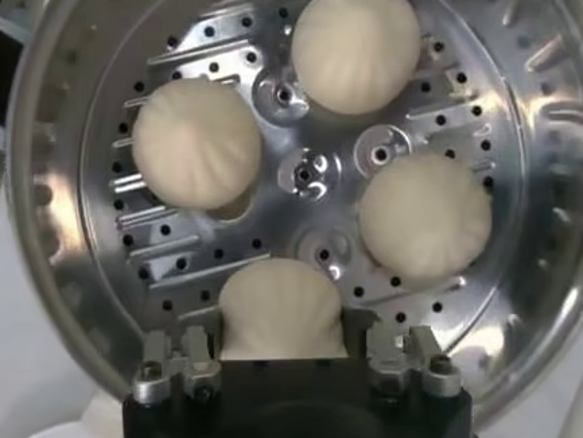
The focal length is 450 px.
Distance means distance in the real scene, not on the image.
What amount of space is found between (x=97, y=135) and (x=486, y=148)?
0.242 meters

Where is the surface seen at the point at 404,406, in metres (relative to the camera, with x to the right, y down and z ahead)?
(0.035, 0.059, 0.140)

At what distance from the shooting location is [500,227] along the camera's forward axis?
10.55 inches

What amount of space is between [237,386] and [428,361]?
6.7 cm

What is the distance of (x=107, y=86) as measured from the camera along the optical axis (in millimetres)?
270

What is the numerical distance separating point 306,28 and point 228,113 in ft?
0.213

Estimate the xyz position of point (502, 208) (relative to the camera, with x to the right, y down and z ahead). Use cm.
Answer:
(12.6, -0.6, 26.9)

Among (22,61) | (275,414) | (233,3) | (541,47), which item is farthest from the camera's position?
(233,3)

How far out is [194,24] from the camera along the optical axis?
27.9 cm

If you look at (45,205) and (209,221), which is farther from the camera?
(209,221)

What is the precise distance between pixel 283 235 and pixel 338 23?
0.412 ft

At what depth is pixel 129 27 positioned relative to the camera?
0.870ft

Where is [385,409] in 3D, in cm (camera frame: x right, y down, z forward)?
(2.9, 5.9, 13.9)

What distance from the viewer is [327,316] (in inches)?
9.08

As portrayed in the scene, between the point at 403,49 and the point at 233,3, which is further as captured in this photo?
the point at 233,3

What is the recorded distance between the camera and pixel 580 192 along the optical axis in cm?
23.3

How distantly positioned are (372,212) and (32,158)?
0.181 meters

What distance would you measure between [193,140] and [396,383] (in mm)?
154

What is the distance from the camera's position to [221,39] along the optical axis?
283 mm

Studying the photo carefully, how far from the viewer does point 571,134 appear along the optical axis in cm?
23.8

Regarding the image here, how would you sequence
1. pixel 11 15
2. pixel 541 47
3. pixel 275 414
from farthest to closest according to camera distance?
pixel 11 15
pixel 541 47
pixel 275 414

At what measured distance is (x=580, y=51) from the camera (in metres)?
0.225

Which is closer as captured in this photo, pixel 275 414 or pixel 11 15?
pixel 275 414
